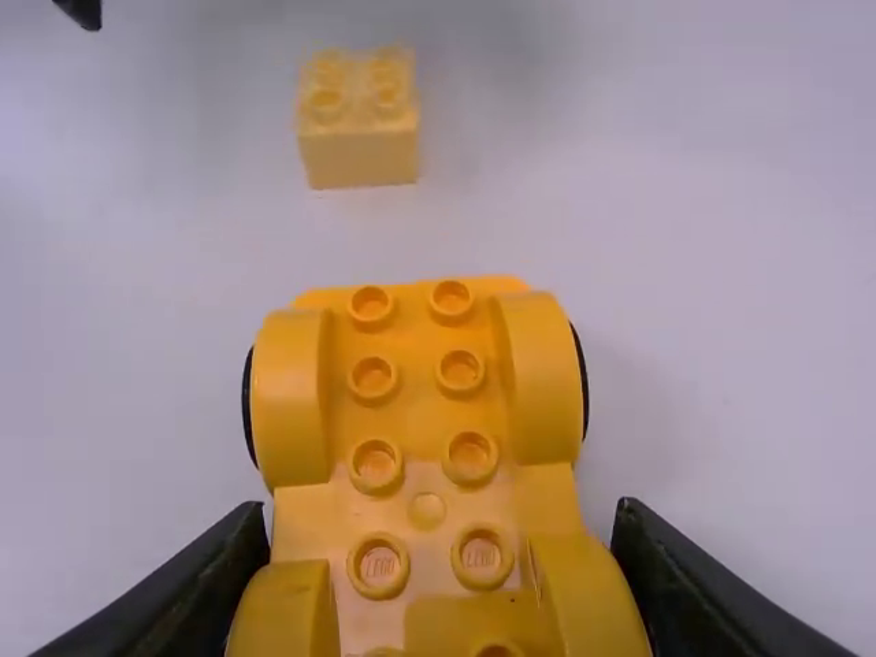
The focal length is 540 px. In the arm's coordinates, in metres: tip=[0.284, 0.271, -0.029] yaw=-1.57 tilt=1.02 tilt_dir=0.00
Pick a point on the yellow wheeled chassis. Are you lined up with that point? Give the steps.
Yellow wheeled chassis: pixel (419, 452)
Where the gripper would land if lowered vertically: (443, 531)
Gap right in the image: about -0.004 m
Gap up in the image: about 0.009 m
Image right, in the arm's axes = (cos(yaw), sin(yaw)) = (cos(-1.57), sin(-1.57)) = (0.001, -1.000)
Image up, in the arm's axes = (-sin(yaw), cos(yaw)) = (1.000, 0.001)
Move = gap right * image right + gap up * image up = -0.004 * (0.001, -1.000) + 0.009 * (1.000, 0.001) = (0.009, 0.004) m
Target = tip + move = (0.284, 0.271) + (0.009, 0.004) = (0.293, 0.275) m
Distance to move = sqrt(0.009^2 + 0.004^2) = 0.010 m
Lined up (within 0.02 m)? 0.010 < 0.02, so yes
